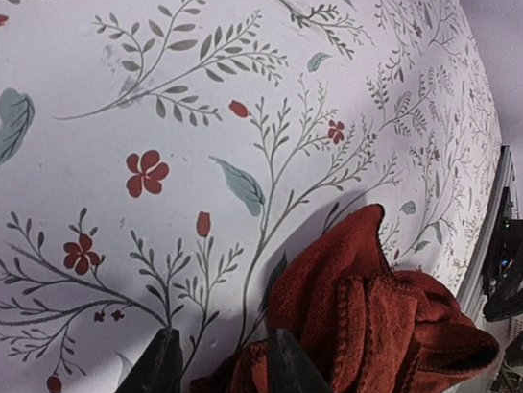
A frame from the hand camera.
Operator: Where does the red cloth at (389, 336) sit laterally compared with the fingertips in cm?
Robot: right: 7.5
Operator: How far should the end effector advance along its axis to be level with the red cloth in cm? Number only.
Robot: 1.8
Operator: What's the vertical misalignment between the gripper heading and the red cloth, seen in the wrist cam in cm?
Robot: down: 3.2
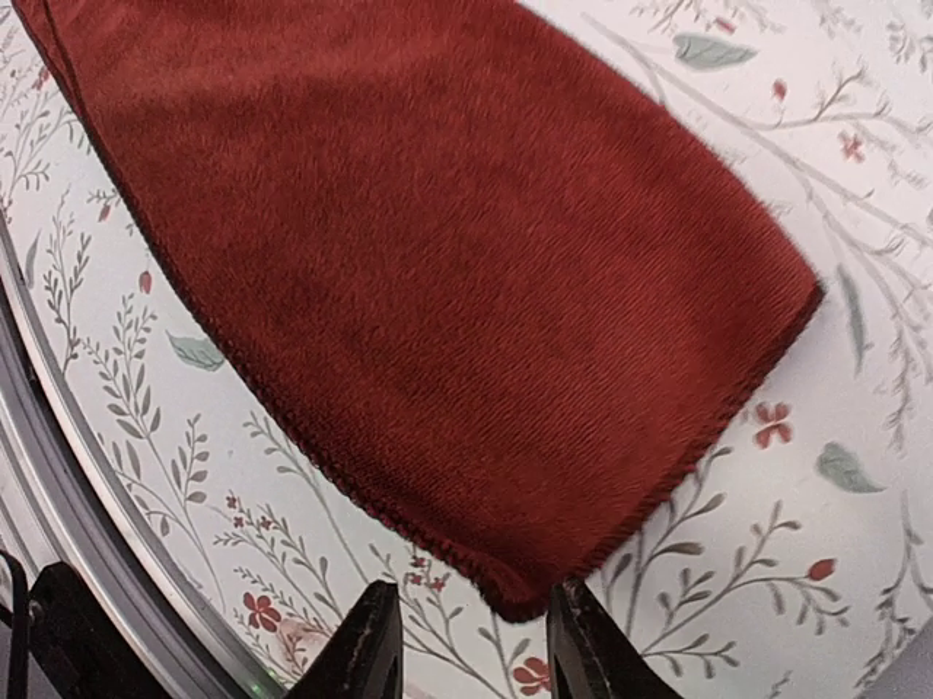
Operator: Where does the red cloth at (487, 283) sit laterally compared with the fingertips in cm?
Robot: right: 0.4
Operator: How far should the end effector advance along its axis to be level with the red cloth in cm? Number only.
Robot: 6.7
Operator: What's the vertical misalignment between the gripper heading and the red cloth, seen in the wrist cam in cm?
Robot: up: 4.6
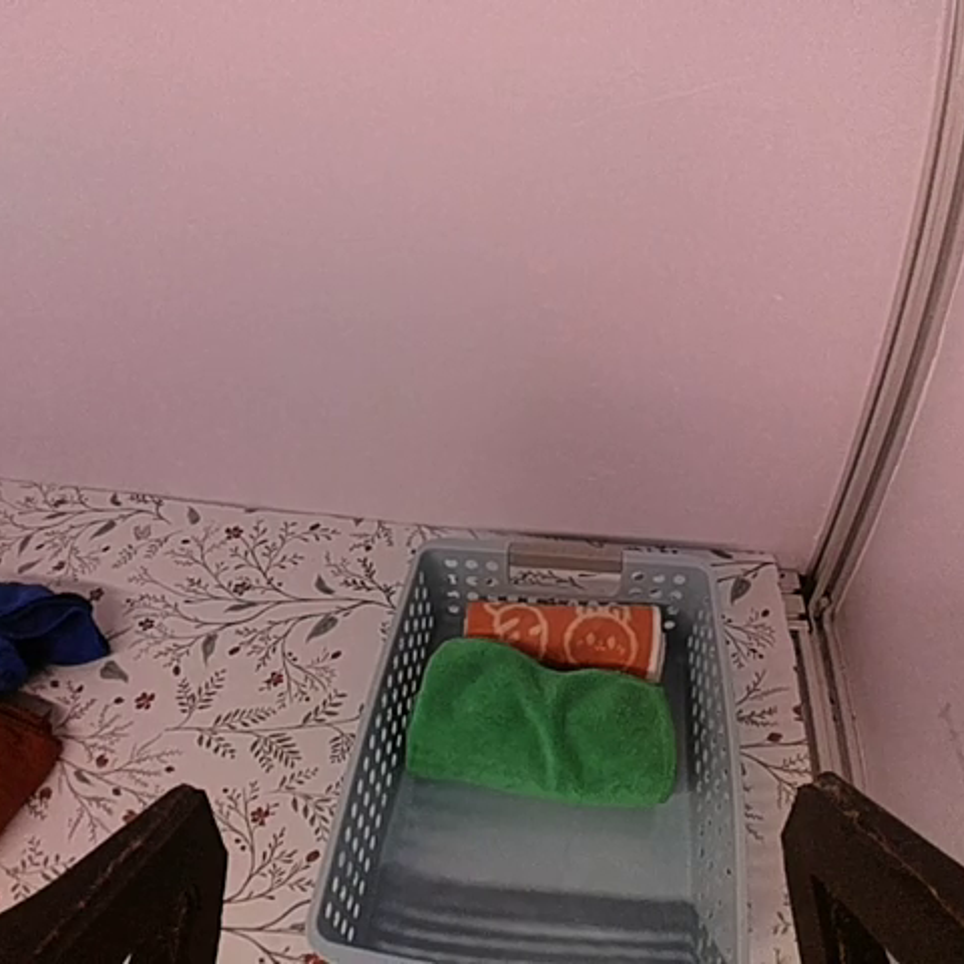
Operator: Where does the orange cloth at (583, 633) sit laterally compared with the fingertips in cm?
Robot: right: 5.8
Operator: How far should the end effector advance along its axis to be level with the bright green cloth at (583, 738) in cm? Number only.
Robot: 21.3
